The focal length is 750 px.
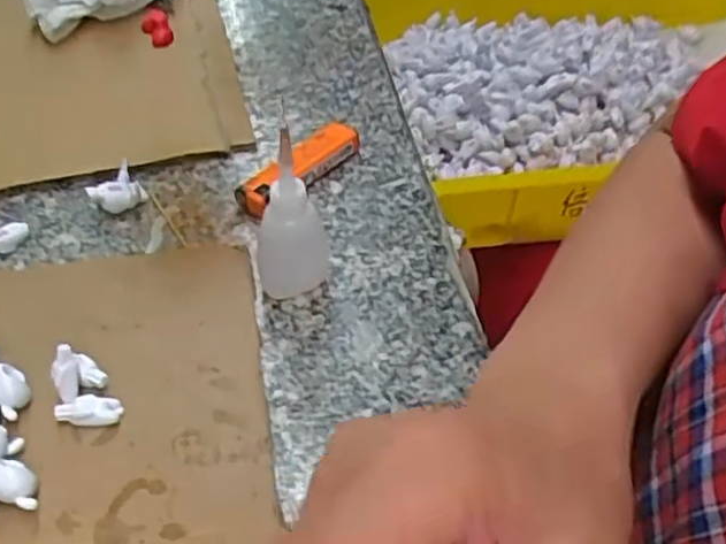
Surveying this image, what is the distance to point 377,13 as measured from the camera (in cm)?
99.8

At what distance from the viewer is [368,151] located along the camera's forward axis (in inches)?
18.23

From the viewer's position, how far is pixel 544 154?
816 millimetres

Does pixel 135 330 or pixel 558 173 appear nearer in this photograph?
pixel 135 330

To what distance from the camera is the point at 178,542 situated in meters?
0.284

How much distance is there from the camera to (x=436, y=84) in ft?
2.865

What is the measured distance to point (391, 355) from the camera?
0.358 metres

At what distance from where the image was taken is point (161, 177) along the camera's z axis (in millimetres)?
446

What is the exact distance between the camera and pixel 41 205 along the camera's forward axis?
1.404ft

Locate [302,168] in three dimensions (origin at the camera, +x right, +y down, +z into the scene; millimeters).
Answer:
(-36, -57, 439)

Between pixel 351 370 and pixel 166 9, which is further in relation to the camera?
pixel 166 9

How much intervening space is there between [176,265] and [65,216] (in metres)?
0.084

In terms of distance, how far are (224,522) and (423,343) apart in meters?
0.129

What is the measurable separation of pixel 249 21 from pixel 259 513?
0.392 m

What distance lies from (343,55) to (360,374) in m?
0.265

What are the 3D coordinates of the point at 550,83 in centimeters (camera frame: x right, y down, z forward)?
(18.6, -18.9, 84.6)

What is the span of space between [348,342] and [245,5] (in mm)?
332

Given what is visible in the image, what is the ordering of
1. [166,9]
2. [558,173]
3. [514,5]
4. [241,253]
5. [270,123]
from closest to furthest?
[241,253] < [270,123] < [166,9] < [558,173] < [514,5]

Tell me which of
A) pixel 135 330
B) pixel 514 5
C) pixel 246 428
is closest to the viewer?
pixel 246 428

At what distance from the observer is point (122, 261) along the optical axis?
395 mm

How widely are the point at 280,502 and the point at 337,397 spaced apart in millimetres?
58

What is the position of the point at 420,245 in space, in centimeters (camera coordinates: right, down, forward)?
(2.8, -1.3, 41.1)

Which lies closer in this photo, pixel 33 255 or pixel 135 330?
pixel 135 330
